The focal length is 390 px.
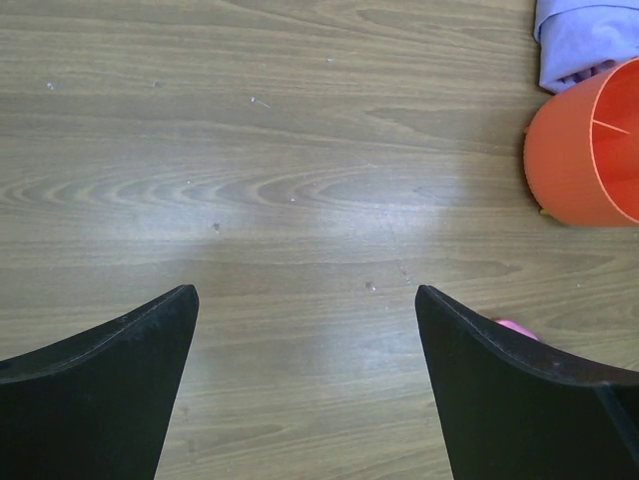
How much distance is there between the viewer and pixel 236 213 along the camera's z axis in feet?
1.115

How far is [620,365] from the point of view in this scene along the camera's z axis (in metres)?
0.461

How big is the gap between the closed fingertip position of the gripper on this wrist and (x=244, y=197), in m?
0.211

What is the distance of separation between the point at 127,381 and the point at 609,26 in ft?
1.652

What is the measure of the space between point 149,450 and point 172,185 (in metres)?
0.253

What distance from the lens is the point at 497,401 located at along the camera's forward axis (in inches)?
3.22

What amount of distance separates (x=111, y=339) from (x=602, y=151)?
0.482m

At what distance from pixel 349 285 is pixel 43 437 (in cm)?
30.9

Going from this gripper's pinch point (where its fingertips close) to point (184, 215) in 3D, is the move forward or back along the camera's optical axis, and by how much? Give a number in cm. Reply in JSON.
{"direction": "forward", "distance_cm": 17.9}

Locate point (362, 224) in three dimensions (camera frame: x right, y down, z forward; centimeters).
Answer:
(3.9, -1.9, 37.1)

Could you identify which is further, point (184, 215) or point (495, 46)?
point (495, 46)

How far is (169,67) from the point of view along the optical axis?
324mm

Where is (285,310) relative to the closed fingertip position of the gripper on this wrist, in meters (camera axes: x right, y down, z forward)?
(-0.027, 0.040, 0.203)

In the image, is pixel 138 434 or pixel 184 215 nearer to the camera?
pixel 138 434

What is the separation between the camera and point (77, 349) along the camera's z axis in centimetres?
8.7

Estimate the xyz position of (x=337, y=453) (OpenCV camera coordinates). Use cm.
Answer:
(1.5, 19.7, 36.8)

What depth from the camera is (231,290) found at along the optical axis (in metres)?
0.340

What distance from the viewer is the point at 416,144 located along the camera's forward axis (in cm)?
38.5

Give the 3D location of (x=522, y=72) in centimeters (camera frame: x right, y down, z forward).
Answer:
(21.7, -18.6, 41.8)

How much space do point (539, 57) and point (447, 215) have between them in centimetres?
20.9

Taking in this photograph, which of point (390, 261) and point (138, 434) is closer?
point (138, 434)

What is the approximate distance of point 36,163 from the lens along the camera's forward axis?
0.299 m

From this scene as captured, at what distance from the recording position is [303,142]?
1.163ft

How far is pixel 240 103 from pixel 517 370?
322mm

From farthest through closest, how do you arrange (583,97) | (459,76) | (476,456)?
(459,76) > (583,97) > (476,456)

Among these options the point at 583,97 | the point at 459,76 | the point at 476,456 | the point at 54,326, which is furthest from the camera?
the point at 459,76

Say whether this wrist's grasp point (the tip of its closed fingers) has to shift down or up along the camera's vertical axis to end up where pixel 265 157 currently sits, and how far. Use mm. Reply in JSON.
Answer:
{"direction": "up", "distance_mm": 96}
